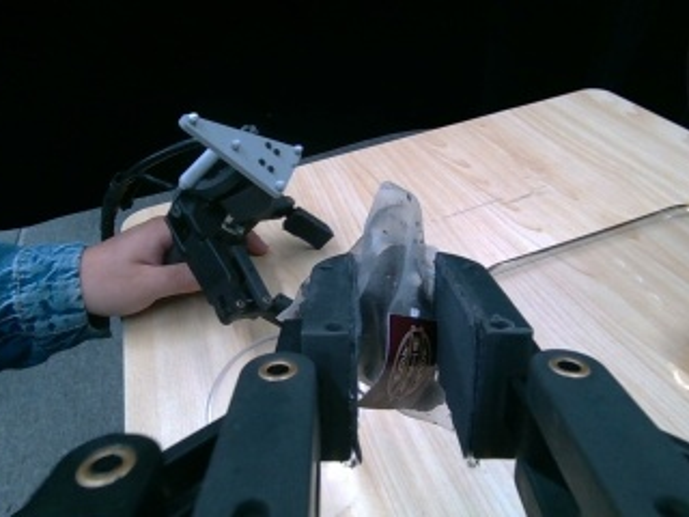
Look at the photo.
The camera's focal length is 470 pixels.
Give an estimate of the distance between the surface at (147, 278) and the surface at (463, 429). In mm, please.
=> 305 mm
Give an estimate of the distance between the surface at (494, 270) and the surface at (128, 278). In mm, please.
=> 276 mm
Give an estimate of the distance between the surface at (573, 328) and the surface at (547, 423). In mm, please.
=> 297 mm
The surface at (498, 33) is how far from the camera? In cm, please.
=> 123.9 cm
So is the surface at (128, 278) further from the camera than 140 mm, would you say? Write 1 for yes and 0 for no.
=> 1
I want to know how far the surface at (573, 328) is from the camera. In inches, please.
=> 12.8 in
